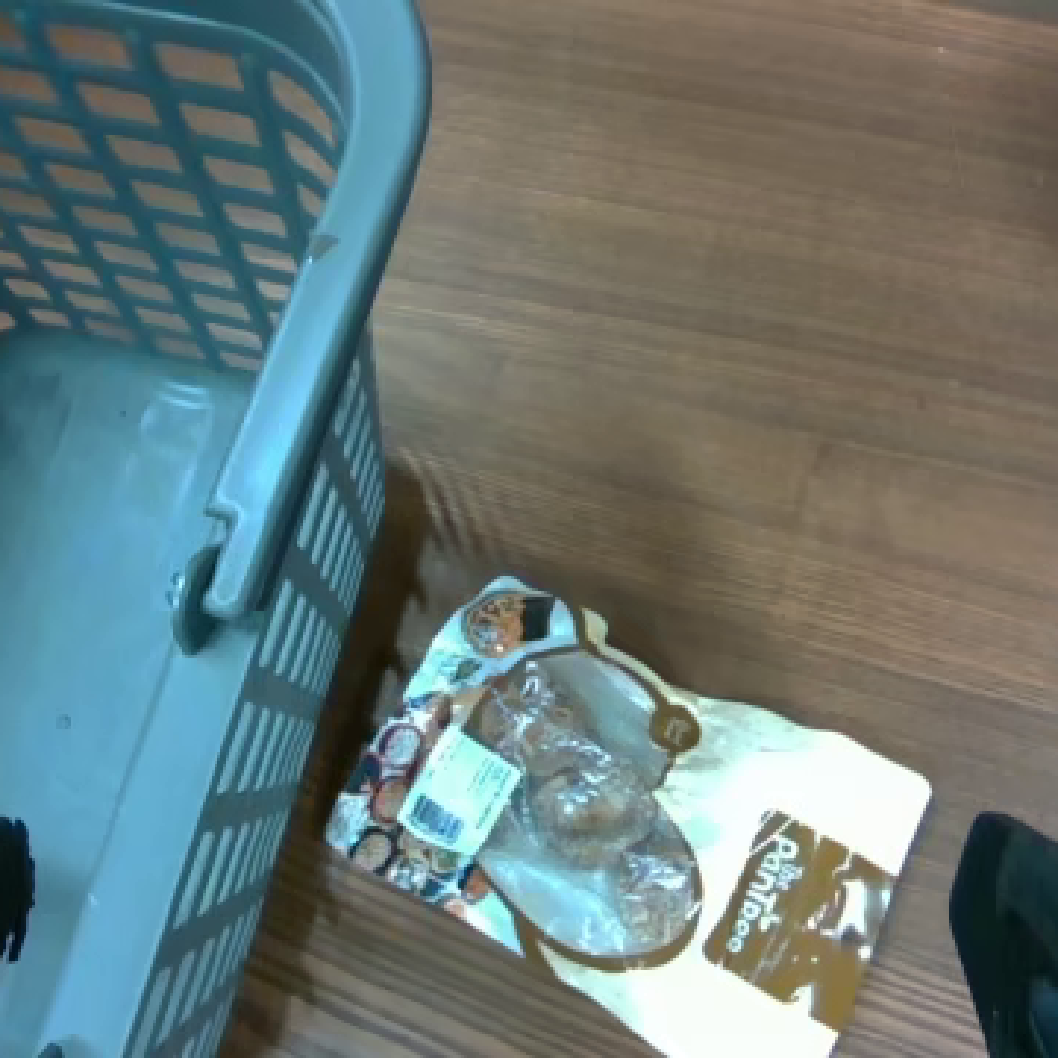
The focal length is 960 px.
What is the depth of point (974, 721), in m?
0.436
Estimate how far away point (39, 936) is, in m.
0.424
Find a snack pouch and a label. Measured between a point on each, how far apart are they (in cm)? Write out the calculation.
Snack pouch: pixel (650, 833), depth ≈ 40.9 cm
Label: pixel (462, 789), depth ≈ 41.9 cm
Offset in the image plane ≈ 8.3 cm
Depth offset = 41.9 - 40.9 = 1.0 cm
Distance = √(offset in the image plane² + depth offset²) = √(8.3² + 1.0²) = 8.4 cm
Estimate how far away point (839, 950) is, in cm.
39.6
